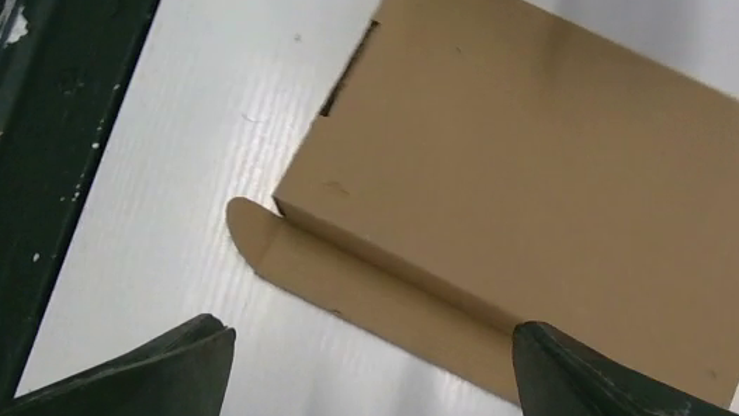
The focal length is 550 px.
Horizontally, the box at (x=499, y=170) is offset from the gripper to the right.
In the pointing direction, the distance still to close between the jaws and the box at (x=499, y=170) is four inches.
